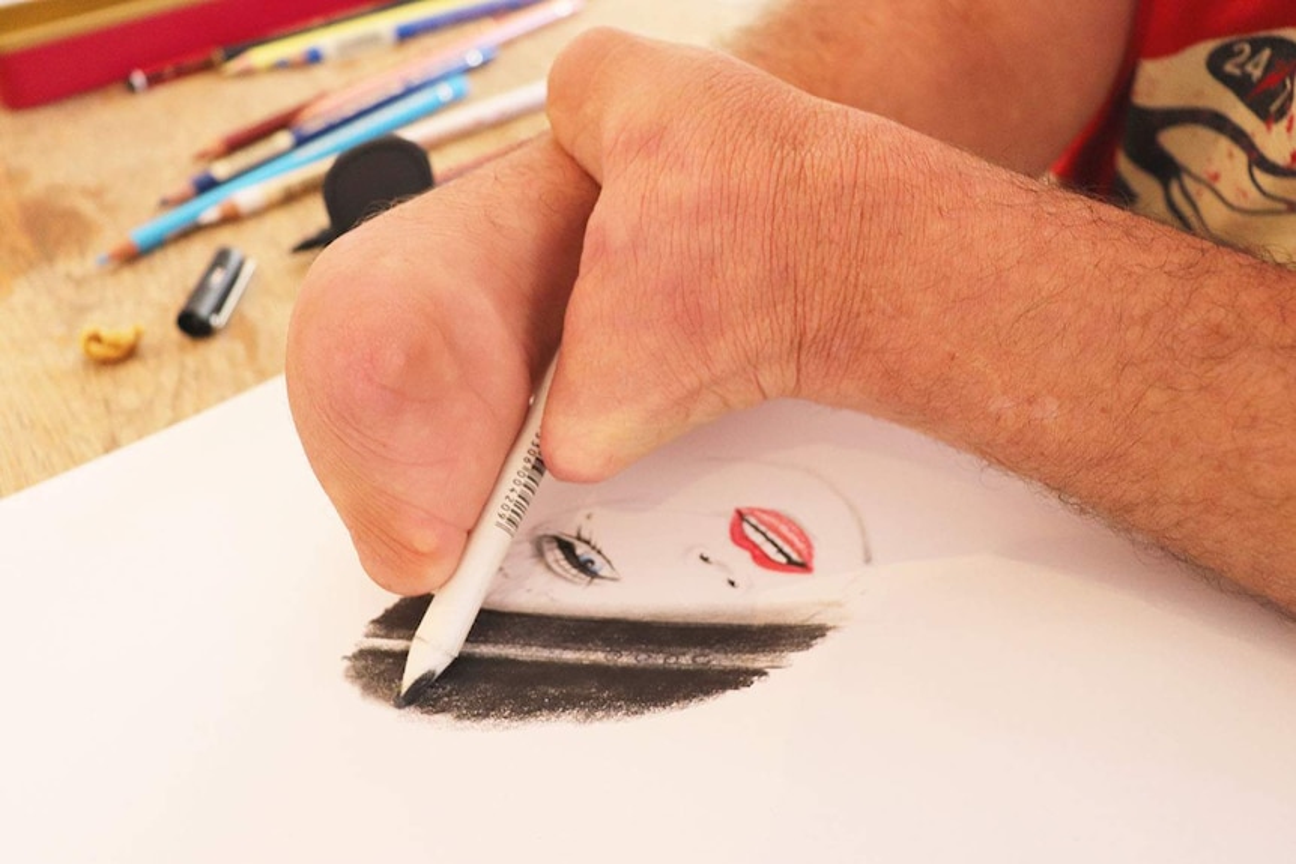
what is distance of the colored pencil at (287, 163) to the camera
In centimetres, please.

54.6

